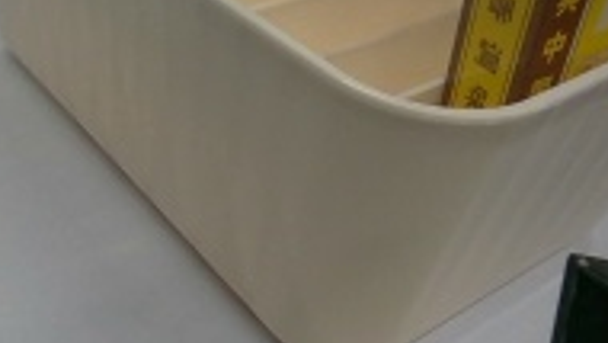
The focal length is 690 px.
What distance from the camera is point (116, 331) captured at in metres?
0.182

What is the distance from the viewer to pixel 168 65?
16.9cm

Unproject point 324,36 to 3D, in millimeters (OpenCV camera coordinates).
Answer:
(5, -41, 222)

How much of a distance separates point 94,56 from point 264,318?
0.092 m

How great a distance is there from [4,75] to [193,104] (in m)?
0.137

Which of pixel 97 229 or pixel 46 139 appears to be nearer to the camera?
pixel 97 229

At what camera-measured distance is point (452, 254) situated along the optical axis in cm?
15.7

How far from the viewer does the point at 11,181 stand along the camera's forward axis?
219 millimetres

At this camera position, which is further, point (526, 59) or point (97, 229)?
point (97, 229)

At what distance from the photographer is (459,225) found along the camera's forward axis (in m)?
0.147

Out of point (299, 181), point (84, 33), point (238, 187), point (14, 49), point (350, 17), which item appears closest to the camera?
point (299, 181)

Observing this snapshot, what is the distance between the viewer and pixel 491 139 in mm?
127

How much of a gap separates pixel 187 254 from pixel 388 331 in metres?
0.069

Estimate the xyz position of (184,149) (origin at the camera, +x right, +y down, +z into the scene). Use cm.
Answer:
(-3.2, -0.6, 18.0)

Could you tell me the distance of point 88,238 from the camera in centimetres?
20.6

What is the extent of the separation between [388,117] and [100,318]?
10.5 cm

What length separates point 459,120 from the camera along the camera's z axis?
122mm

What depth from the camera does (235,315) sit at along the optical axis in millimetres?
193

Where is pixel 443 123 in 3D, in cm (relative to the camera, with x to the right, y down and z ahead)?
(2.2, -0.8, 12.2)

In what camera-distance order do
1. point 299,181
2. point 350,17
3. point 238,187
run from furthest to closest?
point 350,17
point 238,187
point 299,181

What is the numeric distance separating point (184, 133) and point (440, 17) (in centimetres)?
8.4

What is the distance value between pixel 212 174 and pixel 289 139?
0.038 m

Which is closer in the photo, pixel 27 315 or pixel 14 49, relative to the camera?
pixel 27 315
